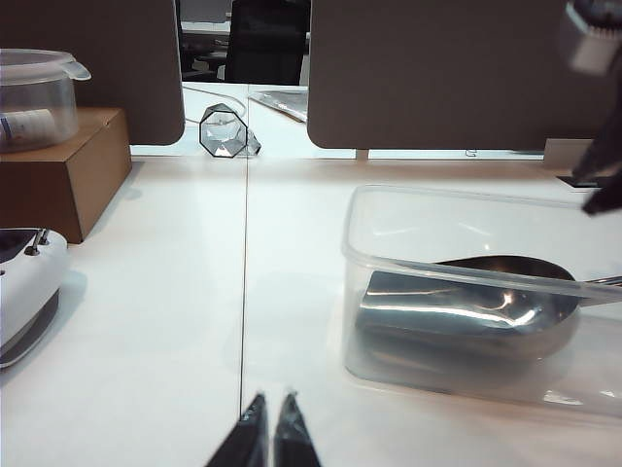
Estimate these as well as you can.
Given the gripper's current pointing direction, how far ahead of the fingertips is the steel scoop at pixel x=409, y=316?
Options: 8.1 inches | 14.8 inches
8.1 inches
Euclidean distance, fingertips → the cardboard box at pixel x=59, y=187?
Options: 11.8 inches | 16.7 inches
16.7 inches
